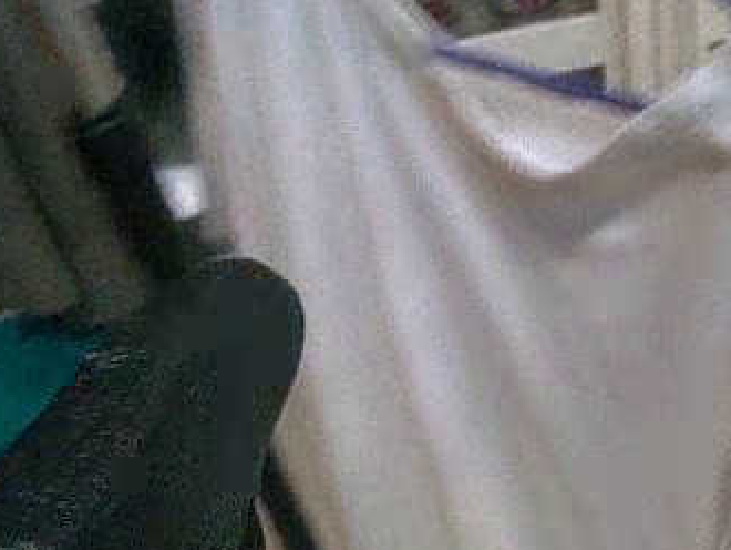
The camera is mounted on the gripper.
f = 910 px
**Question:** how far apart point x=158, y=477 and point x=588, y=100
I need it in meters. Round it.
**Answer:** 0.23 m or so.

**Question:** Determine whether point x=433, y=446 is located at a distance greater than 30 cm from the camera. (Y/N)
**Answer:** Y

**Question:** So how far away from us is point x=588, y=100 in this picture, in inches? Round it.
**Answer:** About 11 in.

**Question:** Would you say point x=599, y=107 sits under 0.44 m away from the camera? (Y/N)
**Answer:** Y

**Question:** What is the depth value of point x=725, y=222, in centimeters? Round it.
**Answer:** Approximately 26 cm.

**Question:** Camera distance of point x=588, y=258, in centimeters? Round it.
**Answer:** It's about 31 cm away.

